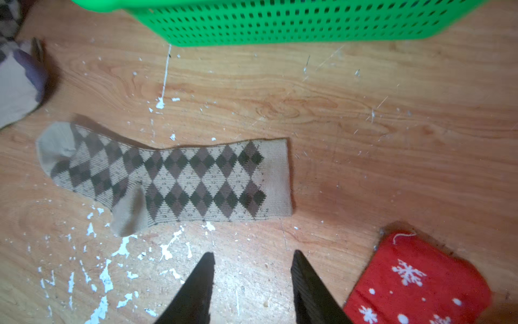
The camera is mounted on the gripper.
Up or down in the image to point at the red snowflake sock near [416, 285]?
down
fingers to the argyle sock near [220, 182] how far
Say it as you would aloud.
eleven centimetres
What's the lateral misalignment of the red snowflake sock near [416, 285] relative to the jaws? Say it as you would aloud.
thirteen centimetres right
